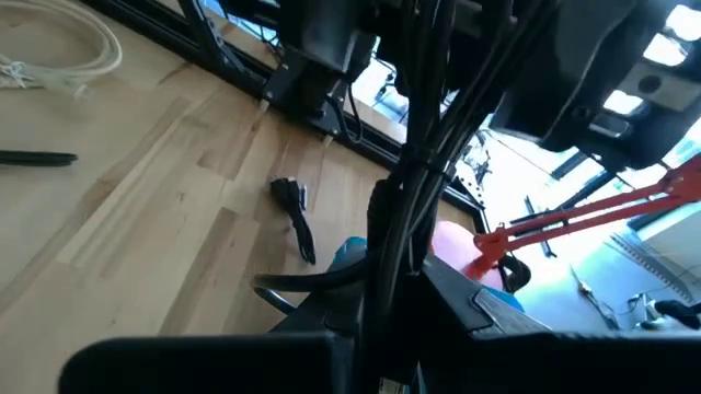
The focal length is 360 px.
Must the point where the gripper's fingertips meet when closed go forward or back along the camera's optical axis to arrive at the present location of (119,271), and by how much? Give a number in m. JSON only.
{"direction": "forward", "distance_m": 0.169}

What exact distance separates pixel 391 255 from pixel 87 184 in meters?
0.335

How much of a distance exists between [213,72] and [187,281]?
0.337 metres

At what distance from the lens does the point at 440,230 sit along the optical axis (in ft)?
1.711

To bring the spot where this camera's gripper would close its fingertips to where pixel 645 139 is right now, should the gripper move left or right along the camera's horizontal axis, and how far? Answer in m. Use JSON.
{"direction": "right", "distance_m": 0.098}

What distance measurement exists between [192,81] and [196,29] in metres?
0.074

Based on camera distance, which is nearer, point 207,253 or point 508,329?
point 508,329

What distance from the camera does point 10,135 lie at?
0.984 feet

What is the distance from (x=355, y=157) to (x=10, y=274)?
429 millimetres

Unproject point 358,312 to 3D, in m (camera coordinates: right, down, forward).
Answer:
(0.000, 0.021, 0.066)

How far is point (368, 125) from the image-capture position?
2.097 feet

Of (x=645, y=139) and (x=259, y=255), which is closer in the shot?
(x=645, y=139)

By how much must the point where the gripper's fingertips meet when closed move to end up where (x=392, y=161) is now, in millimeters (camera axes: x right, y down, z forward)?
(49, -80, 499)

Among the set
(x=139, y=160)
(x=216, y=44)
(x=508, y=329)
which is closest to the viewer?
(x=508, y=329)

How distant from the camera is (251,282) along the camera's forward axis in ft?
1.101

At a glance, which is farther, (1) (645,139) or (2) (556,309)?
(2) (556,309)

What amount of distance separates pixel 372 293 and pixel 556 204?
12.899 ft

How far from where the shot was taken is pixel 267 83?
20.94 inches

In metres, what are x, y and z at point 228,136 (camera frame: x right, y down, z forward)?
(-0.164, -0.078, 0.448)

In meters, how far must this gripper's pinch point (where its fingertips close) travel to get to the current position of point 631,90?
0.106

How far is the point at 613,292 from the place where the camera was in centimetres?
312.1

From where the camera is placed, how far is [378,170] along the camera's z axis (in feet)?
1.947

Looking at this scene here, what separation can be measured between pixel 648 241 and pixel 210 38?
16.491 ft

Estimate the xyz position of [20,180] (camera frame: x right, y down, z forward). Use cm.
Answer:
(-27.1, -1.4, 28.1)

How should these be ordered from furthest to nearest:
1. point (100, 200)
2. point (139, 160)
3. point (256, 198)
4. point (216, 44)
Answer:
point (216, 44)
point (256, 198)
point (139, 160)
point (100, 200)

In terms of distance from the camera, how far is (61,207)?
0.937 feet

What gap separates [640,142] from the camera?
135 mm
